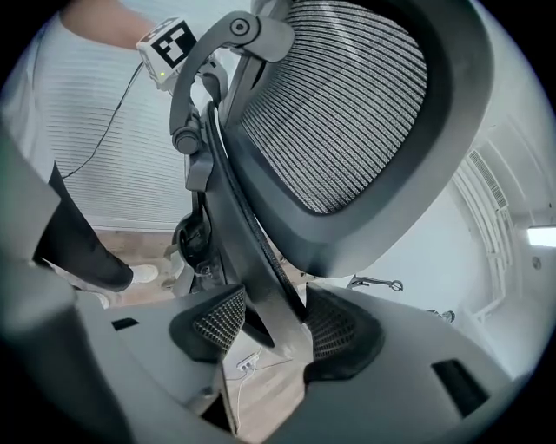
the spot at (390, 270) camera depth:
1.61 meters
